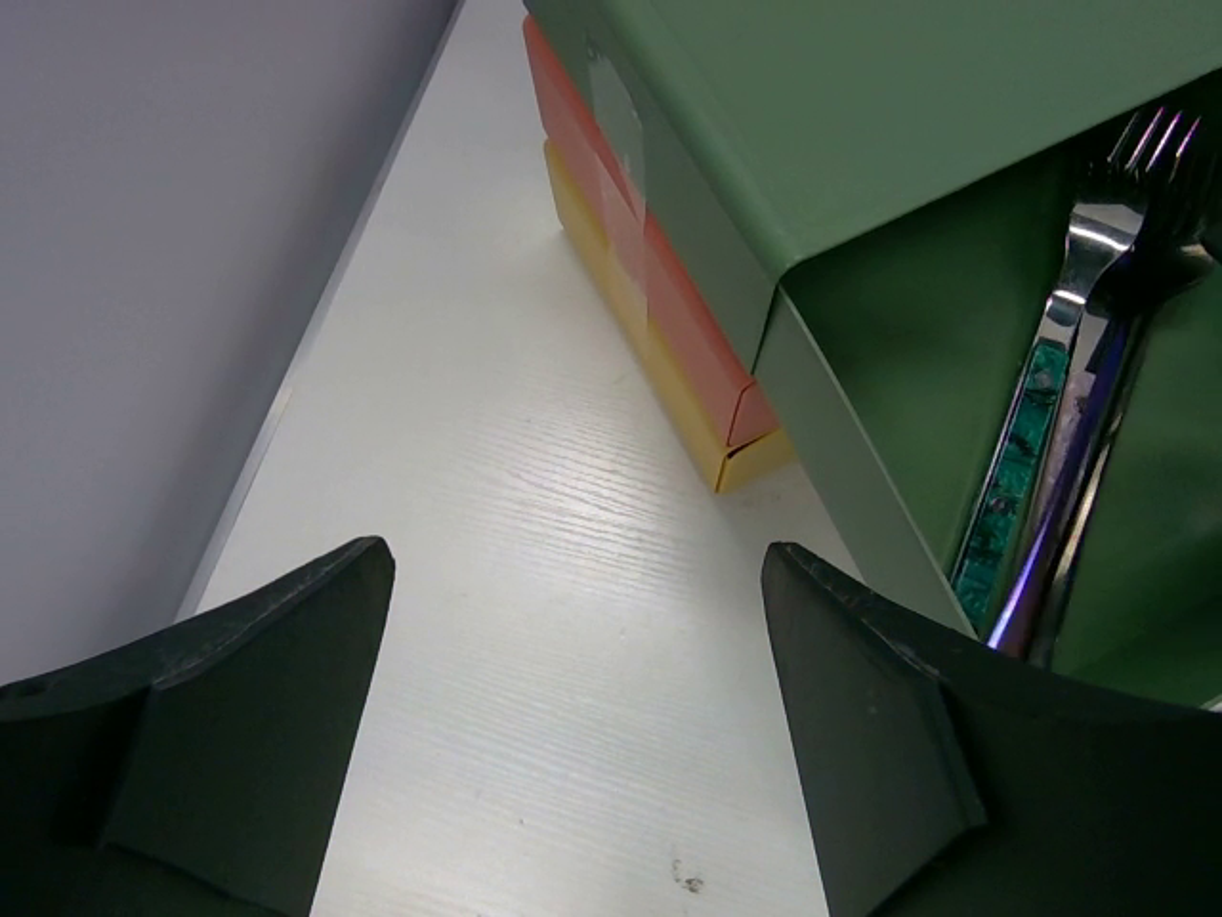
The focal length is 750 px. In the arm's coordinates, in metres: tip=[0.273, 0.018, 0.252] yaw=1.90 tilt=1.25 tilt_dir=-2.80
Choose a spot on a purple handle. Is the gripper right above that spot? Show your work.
Purple handle: pixel (1051, 558)
Going straight down, the gripper lands at: (610, 678)
Offset right in the picture ≈ 0.142 m
Offset up in the picture ≈ 0.020 m
Picture right, in the arm's axes = (cos(yaw), sin(yaw)) = (cos(1.90), sin(1.90)) = (-0.323, 0.946)
Picture up, in the arm's axes = (-sin(yaw), cos(yaw)) = (-0.946, -0.323)
Move = offset right * picture right + offset up * picture up = 0.142 * (-0.323, 0.946) + 0.020 * (-0.946, -0.323) = (-0.065, 0.128) m
Goal = tip + move = (0.273, 0.018) + (-0.065, 0.128) = (0.208, 0.146) m
Length of the move = sqrt((-0.065)^2 + 0.128^2) = 0.144 m
Lined up (within 0.02 m)? 0.144 >= 0.02, so no
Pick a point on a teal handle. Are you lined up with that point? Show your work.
Teal handle: pixel (1012, 480)
Going straight down, the gripper lands at: (610, 678)
Offset right in the picture ≈ 0.134 m
Offset up in the picture ≈ 0.046 m
Picture right, in the arm's axes = (cos(yaw), sin(yaw)) = (cos(1.90), sin(1.90)) = (-0.323, 0.946)
Picture up, in the arm's axes = (-sin(yaw), cos(yaw)) = (-0.946, -0.323)
Move = offset right * picture right + offset up * picture up = 0.134 * (-0.323, 0.946) + 0.046 * (-0.946, -0.323) = (-0.087, 0.112) m
Goal = tip + move = (0.273, 0.018) + (-0.087, 0.112) = (0.186, 0.130) m
Length of the move = sqrt((-0.087)^2 + 0.112^2) = 0.142 m
Lined up (within 0.02 m)? 0.142 >= 0.02, so no
